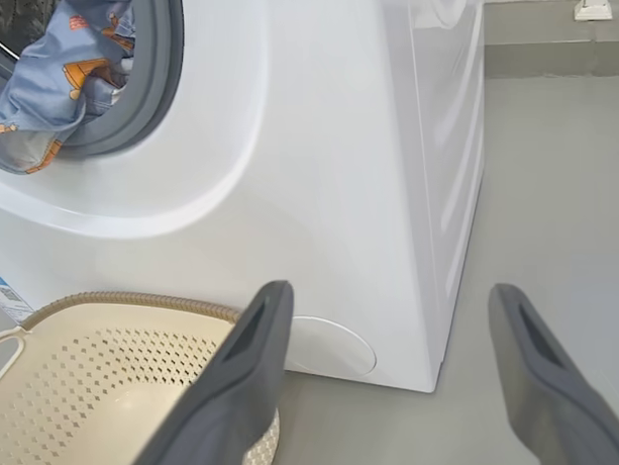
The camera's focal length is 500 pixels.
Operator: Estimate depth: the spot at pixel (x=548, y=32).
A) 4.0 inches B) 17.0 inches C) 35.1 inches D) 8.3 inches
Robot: C) 35.1 inches
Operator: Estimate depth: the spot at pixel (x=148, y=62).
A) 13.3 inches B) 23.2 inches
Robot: A) 13.3 inches
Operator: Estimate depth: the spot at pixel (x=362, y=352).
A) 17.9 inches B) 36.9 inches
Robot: A) 17.9 inches
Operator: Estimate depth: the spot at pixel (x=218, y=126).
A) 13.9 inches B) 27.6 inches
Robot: A) 13.9 inches
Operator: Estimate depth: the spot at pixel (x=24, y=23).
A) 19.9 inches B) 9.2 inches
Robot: A) 19.9 inches
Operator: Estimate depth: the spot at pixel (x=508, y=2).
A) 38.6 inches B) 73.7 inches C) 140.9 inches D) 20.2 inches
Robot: A) 38.6 inches
